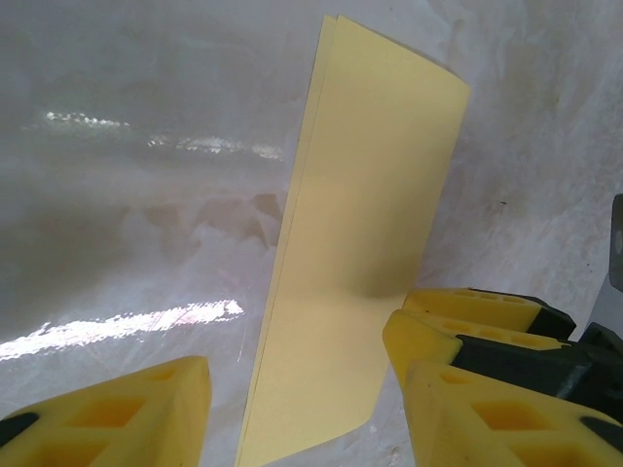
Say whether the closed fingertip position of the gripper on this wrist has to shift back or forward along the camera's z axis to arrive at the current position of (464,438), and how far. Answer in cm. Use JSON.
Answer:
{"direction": "back", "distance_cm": 3.3}

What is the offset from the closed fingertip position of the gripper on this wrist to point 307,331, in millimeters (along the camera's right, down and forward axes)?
(0, 7, 74)

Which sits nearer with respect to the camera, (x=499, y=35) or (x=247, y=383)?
(x=247, y=383)

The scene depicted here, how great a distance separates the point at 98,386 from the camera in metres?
0.074

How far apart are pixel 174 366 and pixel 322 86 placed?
0.329 feet

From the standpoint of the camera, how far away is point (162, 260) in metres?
0.115

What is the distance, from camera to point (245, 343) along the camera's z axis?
0.484 ft

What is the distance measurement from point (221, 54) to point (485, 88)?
15.0cm

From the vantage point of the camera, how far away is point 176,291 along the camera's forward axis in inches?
4.78

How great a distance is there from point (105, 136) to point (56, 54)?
0.77 inches

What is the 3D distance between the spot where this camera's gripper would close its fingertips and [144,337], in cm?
5.7

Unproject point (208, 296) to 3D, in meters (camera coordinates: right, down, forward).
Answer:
(-0.033, 0.020, 0.130)

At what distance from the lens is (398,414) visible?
25.2cm

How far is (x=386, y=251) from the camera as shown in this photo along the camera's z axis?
18.7 centimetres

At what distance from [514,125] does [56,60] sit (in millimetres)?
234

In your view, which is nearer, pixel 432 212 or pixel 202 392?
pixel 202 392

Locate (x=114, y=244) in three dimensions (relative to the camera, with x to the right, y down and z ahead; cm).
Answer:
(-5.2, 0.2, 10.5)

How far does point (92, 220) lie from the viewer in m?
0.099

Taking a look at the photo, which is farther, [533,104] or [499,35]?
[533,104]

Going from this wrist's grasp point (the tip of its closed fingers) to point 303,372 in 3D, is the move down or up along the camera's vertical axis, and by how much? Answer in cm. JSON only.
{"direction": "down", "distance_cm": 2.8}

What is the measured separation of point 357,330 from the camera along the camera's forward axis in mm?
192

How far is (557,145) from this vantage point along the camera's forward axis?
0.282 meters

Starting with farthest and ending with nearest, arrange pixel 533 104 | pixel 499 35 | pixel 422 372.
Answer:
1. pixel 533 104
2. pixel 499 35
3. pixel 422 372

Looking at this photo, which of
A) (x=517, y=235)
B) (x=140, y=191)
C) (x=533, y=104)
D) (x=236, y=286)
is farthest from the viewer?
(x=517, y=235)

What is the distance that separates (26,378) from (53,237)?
1.58 inches

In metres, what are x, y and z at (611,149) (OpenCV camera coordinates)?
(0.300, -0.086, 0.370)

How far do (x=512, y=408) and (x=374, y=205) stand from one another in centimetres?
11.0
